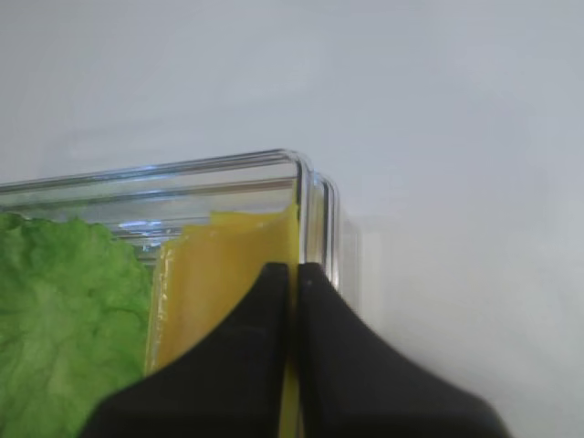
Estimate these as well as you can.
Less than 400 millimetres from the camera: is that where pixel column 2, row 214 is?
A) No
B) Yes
B) Yes
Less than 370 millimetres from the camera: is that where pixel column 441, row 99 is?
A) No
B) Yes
B) Yes
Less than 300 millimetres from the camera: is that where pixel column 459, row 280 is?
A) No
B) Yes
B) Yes
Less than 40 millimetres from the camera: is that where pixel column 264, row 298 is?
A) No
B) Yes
A) No
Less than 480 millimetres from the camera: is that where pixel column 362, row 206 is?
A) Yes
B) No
A) Yes
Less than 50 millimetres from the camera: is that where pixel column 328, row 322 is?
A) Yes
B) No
B) No
